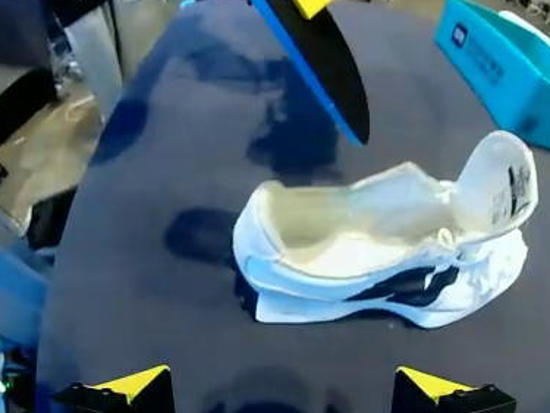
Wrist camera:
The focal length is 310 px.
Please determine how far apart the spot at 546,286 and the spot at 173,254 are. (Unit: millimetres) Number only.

445

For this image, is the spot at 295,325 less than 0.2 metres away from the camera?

no

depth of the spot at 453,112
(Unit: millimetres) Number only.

439

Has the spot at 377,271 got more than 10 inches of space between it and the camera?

no

